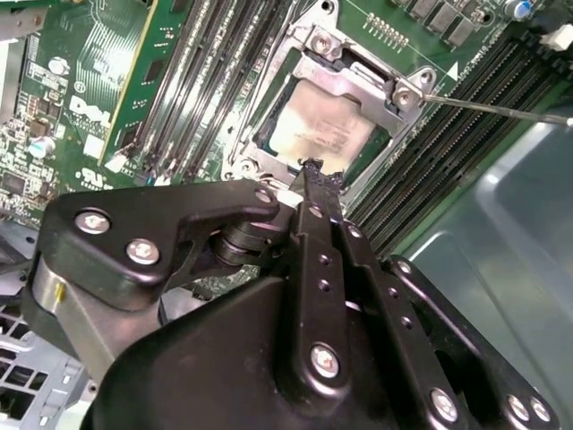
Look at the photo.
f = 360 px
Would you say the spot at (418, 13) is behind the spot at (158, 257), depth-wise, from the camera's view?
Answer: yes
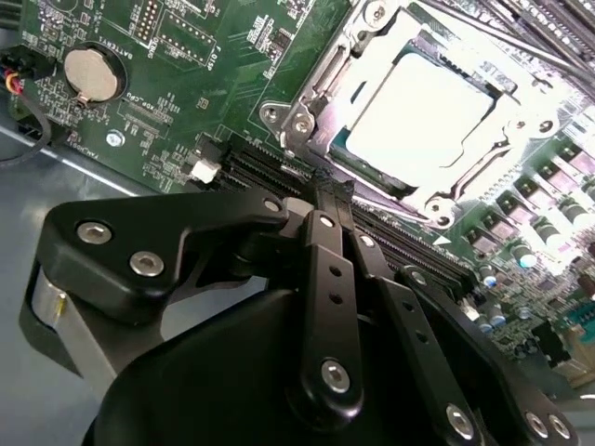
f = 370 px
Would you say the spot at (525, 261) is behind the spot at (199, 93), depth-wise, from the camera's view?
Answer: yes
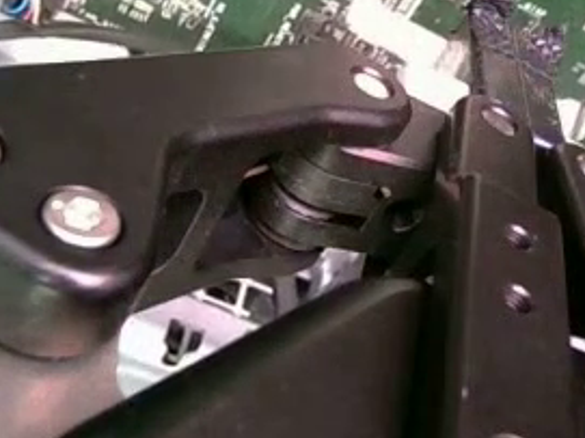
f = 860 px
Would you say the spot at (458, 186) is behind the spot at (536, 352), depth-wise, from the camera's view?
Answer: yes
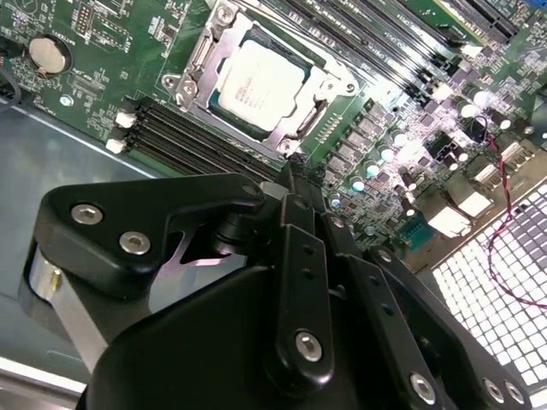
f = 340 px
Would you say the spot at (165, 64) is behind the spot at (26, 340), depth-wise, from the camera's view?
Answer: yes
